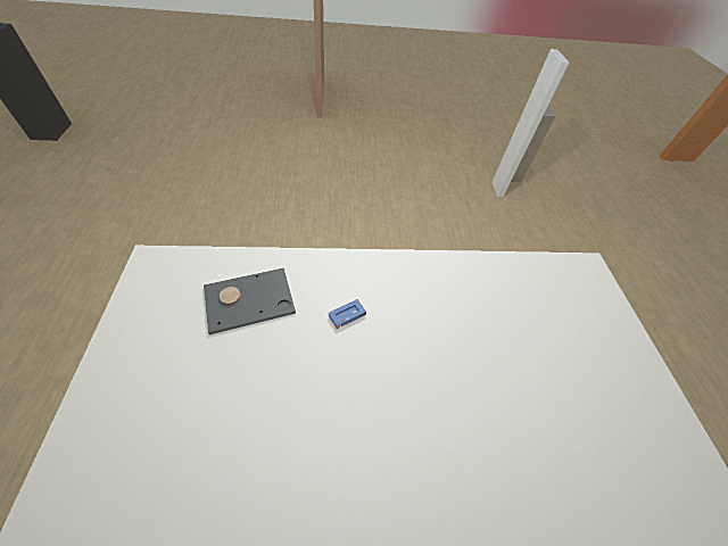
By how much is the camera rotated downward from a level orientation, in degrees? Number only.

52

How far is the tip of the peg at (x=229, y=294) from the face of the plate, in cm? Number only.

0.8

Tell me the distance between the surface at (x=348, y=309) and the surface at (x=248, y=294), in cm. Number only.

21.5

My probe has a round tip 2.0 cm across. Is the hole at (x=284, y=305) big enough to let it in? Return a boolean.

true

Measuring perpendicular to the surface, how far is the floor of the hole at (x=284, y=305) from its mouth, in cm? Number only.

0.6

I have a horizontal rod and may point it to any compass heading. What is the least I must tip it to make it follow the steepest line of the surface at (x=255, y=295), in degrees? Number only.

0

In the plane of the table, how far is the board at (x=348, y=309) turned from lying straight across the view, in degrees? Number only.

31

